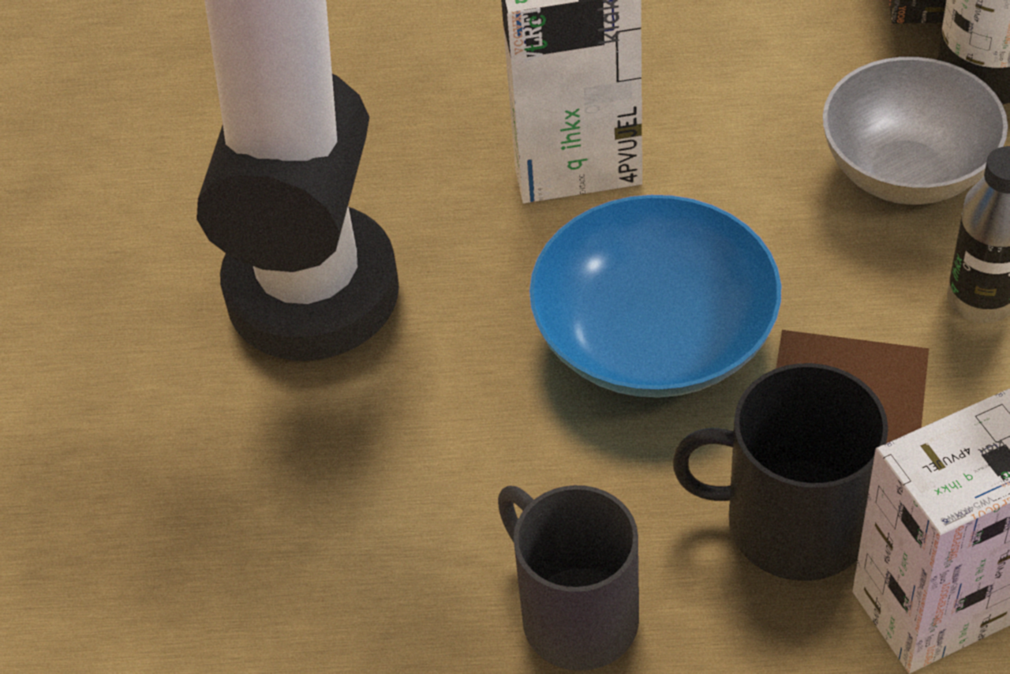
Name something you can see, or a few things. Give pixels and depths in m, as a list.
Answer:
- mug (799,445): 1.231 m

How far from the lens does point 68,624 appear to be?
3.963 ft

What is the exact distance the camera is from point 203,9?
5.120ft

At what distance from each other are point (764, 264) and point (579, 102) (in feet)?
0.57

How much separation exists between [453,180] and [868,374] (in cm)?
34.9

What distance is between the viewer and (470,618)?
3.912ft

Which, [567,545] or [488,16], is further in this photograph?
[488,16]

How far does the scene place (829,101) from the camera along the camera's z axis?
1379mm

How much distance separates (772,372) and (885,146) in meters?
0.32

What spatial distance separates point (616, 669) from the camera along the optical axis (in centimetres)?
116.4

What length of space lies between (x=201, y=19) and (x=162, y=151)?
0.15m

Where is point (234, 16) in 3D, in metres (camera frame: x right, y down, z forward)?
(-0.158, -0.187, 1.105)

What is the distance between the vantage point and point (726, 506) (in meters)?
1.23

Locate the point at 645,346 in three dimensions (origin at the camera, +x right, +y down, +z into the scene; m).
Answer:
(0.098, 0.007, 1.311)

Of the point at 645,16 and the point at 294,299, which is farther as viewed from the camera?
the point at 645,16

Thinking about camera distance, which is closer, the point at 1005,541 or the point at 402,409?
the point at 1005,541

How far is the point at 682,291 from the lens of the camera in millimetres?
1339

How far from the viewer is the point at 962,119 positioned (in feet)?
4.60
